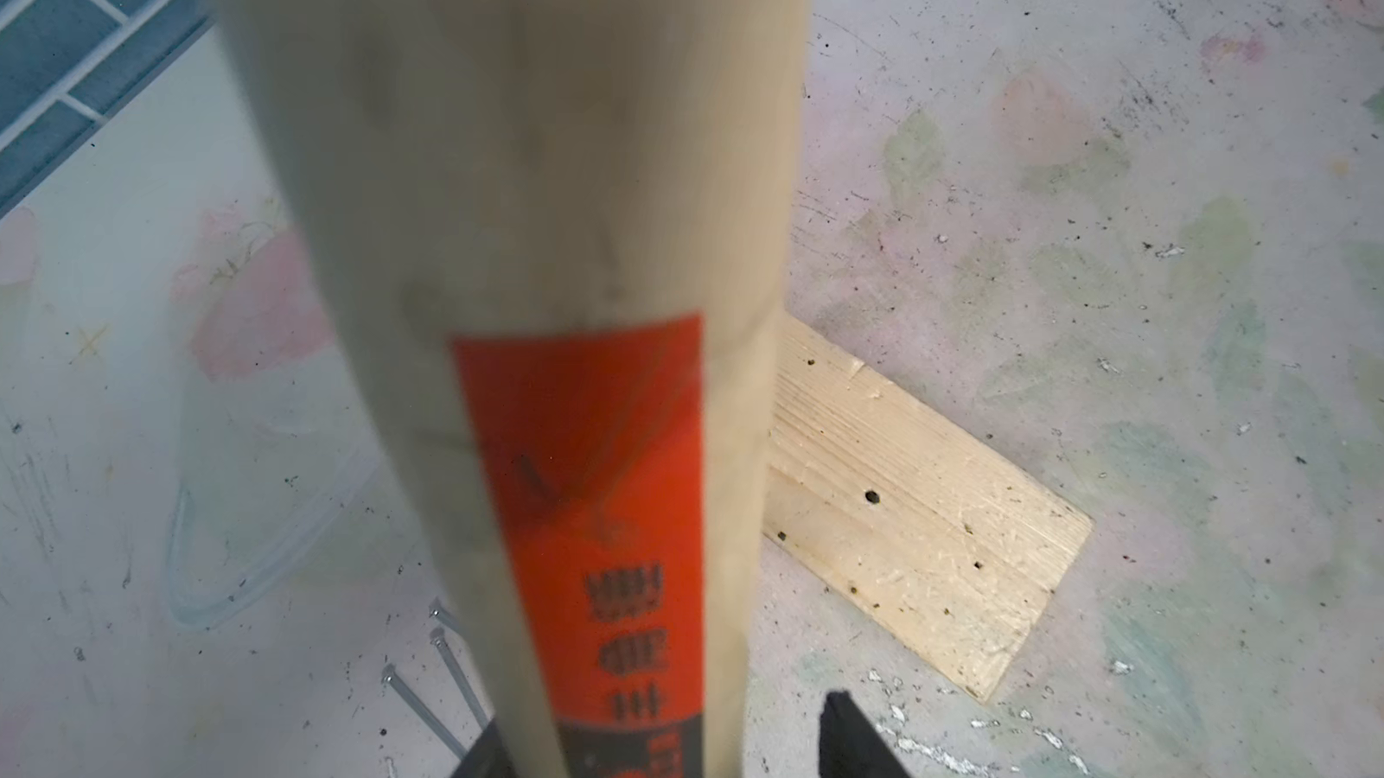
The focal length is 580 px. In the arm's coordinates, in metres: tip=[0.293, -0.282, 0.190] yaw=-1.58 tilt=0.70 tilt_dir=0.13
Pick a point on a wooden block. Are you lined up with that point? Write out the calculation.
Wooden block: pixel (910, 517)
Going straight down, the gripper lands at: (722, 585)
Error right in the picture ~ 0.075 m
Error up in the picture ~ 0.028 m
Picture right, in the arm's axes = (cos(yaw), sin(yaw)) = (cos(-1.58), sin(-1.58)) = (-0.009, -1.000)
Picture up, in the arm's axes = (-sin(yaw), cos(yaw)) = (1.000, -0.009)
Move = error right * picture right + error up * picture up = 0.075 * (-0.009, -1.000) + 0.028 * (1.000, -0.009) = (0.027, -0.075) m
New position = tip + move = (0.293, -0.282) + (0.027, -0.075) = (0.320, -0.357) m
Distance to move = sqrt(0.027**2 + (-0.075)**2) = 0.080 m
Lined up (within 0.02 m)? 0.080 >= 0.02, so no
